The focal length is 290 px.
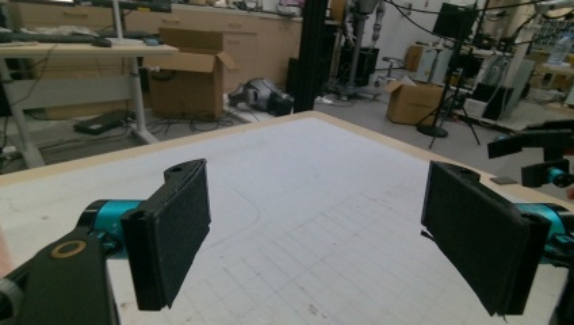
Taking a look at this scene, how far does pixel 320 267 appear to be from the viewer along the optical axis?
0.28m

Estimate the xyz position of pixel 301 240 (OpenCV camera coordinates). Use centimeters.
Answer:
(1.4, 8.1, 30.6)

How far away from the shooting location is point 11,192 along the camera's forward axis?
330 mm

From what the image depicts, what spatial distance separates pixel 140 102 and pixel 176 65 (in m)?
0.44

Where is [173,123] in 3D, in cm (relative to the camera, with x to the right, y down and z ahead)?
(-87.9, -30.0, 227.6)

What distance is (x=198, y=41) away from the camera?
91.80 inches

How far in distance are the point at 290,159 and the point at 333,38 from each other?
11.893ft

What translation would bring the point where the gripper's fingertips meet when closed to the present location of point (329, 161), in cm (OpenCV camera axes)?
(5.9, -0.9, 36.7)

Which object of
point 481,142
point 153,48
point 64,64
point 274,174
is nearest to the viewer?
point 274,174

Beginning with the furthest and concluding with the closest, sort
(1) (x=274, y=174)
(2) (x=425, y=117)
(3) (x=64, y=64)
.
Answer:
(2) (x=425, y=117), (3) (x=64, y=64), (1) (x=274, y=174)

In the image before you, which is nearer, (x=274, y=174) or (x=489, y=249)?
(x=489, y=249)

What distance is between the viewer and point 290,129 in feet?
1.97

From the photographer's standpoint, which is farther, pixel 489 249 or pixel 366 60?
pixel 366 60

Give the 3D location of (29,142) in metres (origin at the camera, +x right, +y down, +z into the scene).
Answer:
(-1.381, -0.105, 1.558)

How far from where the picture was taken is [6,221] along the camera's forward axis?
28.9cm

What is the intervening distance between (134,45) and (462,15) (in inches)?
121.56

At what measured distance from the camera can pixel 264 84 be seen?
2.58m

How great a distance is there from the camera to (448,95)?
2.96 metres

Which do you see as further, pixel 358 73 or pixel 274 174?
pixel 358 73

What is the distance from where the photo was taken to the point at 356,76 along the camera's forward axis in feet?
12.86

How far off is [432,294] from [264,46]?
3002 millimetres

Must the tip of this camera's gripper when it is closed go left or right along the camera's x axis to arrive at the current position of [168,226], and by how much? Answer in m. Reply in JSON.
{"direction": "left", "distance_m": 0.038}

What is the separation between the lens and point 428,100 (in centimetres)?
272.5

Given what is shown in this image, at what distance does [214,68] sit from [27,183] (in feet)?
6.61

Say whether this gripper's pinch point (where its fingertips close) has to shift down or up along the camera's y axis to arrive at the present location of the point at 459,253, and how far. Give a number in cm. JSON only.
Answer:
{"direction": "down", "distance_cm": 1.8}

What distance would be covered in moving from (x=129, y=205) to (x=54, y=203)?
32.4 centimetres

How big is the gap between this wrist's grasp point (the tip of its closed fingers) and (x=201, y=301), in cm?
17.4
